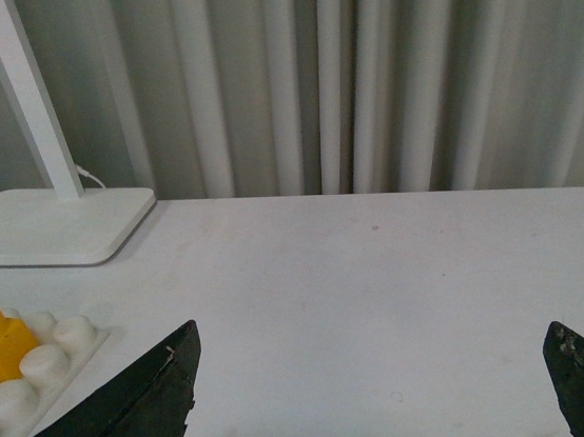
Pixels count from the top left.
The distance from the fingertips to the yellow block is 0.31 metres.
